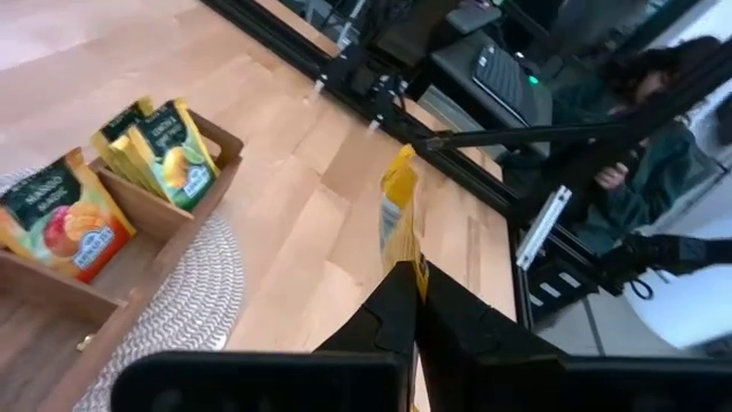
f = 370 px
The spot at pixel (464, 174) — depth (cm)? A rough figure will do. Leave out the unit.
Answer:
66
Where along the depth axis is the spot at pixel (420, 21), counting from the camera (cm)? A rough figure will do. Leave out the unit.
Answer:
50
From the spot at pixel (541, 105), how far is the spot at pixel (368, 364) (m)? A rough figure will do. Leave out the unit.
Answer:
1.15
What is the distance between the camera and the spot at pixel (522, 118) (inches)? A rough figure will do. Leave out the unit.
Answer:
33
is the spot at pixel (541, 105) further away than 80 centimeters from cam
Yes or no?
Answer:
Yes
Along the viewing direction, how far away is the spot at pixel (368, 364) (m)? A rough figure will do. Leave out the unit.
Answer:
0.03
